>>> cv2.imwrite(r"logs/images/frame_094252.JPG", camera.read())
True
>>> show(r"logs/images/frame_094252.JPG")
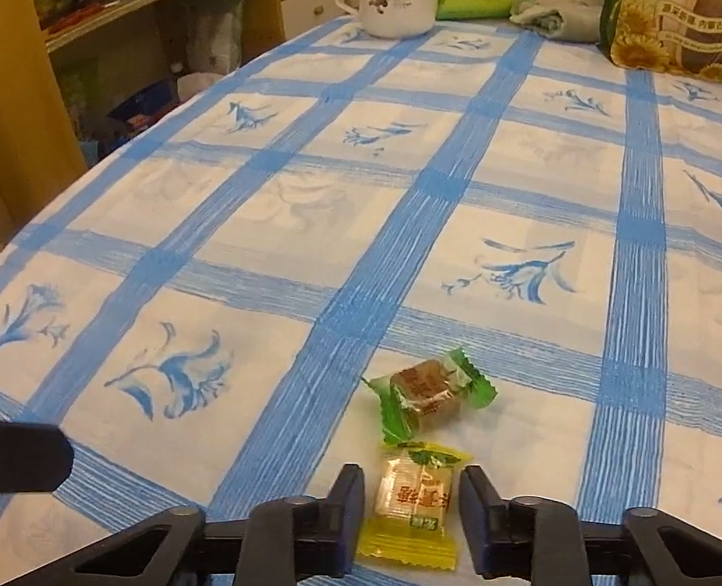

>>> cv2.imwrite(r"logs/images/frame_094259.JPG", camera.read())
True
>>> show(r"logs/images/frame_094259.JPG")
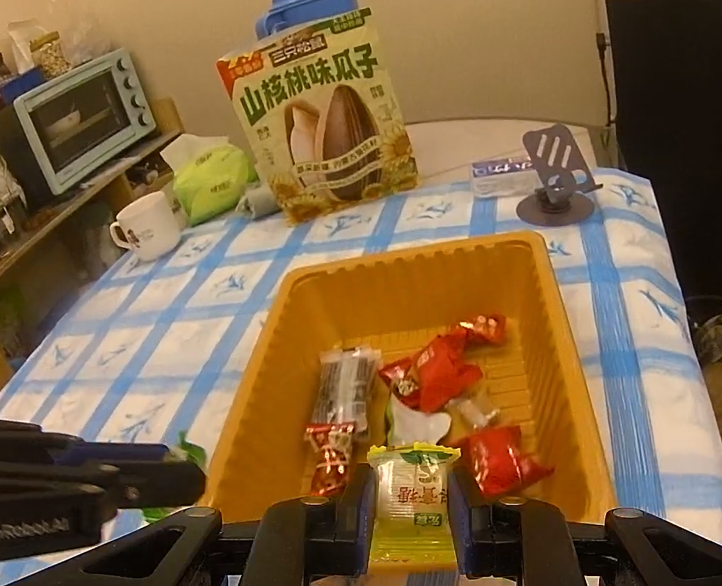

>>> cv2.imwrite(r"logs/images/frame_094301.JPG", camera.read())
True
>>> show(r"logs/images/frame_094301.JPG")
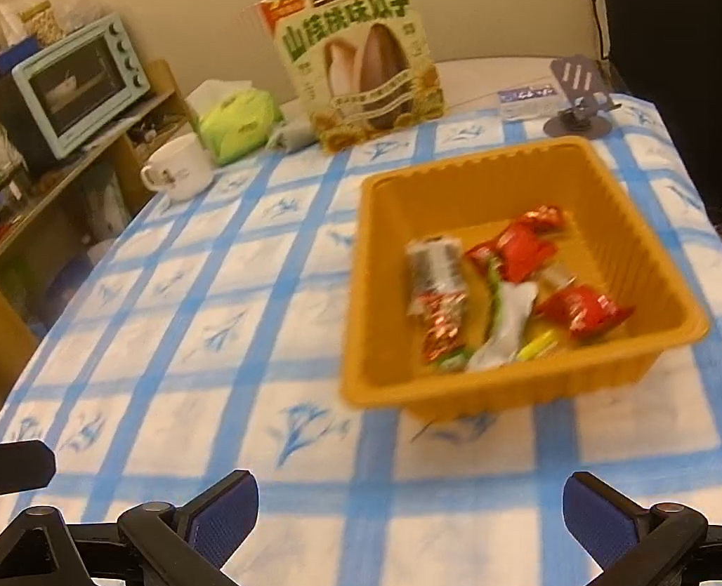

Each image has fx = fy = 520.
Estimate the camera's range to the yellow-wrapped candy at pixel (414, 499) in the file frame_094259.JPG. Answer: About 12.5 cm.
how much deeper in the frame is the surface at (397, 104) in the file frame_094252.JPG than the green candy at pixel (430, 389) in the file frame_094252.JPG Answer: About 20.8 cm.
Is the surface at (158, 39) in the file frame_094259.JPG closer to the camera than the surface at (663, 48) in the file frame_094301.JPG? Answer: No.
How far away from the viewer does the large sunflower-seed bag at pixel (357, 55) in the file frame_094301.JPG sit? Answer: About 66.4 cm.
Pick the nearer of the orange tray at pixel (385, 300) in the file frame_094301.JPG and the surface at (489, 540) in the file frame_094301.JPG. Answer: The surface at (489, 540) in the file frame_094301.JPG.
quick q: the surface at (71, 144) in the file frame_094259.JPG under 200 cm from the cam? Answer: Yes.
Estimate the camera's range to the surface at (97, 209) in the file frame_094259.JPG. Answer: About 139.8 cm.
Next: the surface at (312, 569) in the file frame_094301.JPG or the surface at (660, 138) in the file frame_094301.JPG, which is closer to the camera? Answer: The surface at (312, 569) in the file frame_094301.JPG.
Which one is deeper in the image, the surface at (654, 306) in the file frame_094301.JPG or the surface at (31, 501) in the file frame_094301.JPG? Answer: The surface at (31, 501) in the file frame_094301.JPG.
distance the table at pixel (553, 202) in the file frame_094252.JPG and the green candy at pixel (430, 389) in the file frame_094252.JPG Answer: About 15.7 cm.
